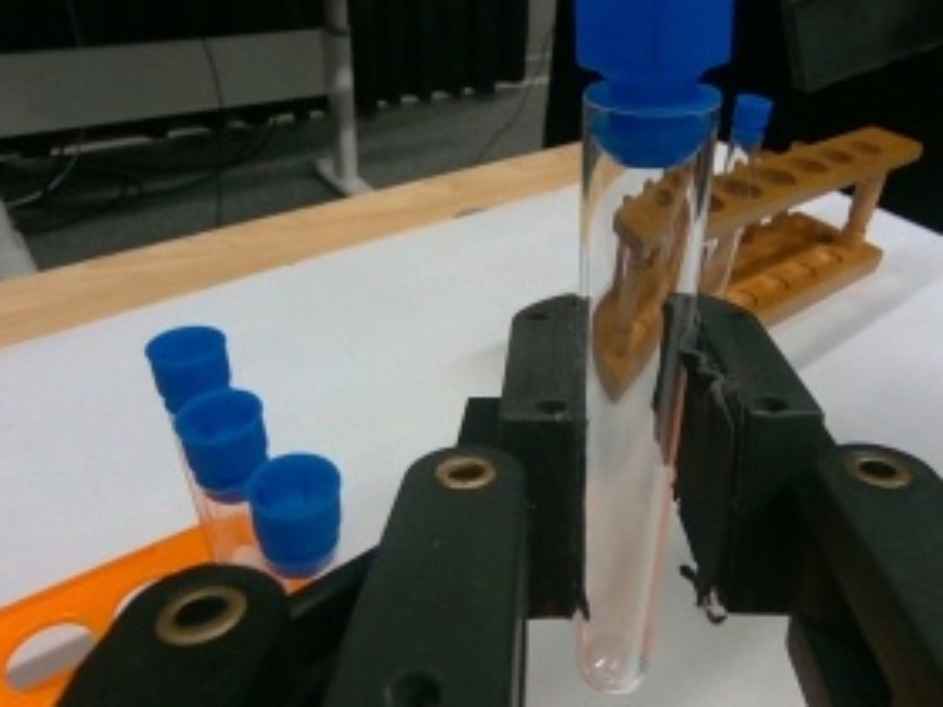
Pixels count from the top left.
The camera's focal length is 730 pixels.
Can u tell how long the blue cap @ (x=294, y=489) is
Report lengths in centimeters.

2 centimetres.

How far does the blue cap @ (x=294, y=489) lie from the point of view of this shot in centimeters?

13 centimetres.

